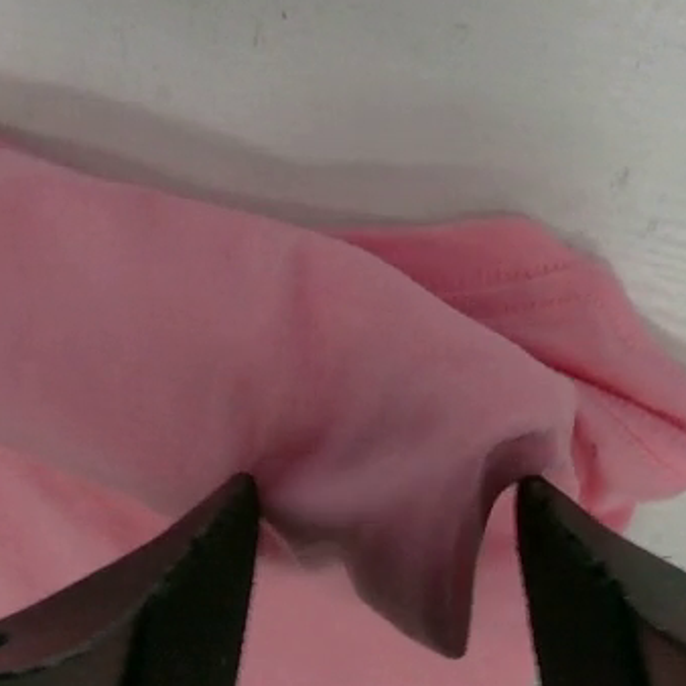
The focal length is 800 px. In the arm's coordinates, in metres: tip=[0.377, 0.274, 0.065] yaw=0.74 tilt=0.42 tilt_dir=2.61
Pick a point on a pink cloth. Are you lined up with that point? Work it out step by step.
Pink cloth: at (3, 356)
Spot straight below the gripper: (388, 470)
Offset right in the picture: about -0.074 m
Offset up in the picture: about 0.019 m
Picture right, in the arm's axes = (cos(yaw), sin(yaw)) = (cos(0.74), sin(0.74)) = (0.738, 0.674)
Picture up, in the arm's axes = (-sin(yaw), cos(yaw)) = (-0.674, 0.738)
Move = offset right * picture right + offset up * picture up = -0.074 * (0.738, 0.674) + 0.019 * (-0.674, 0.738) = (-0.067, -0.036) m
Target = tip + move = (0.377, 0.274) + (-0.067, -0.036) = (0.310, 0.238) m
Distance to move = sqrt((-0.067)^2 + (-0.036)^2) = 0.076 m
Lined up (within 0.02 m)? 0.076 >= 0.02, so no
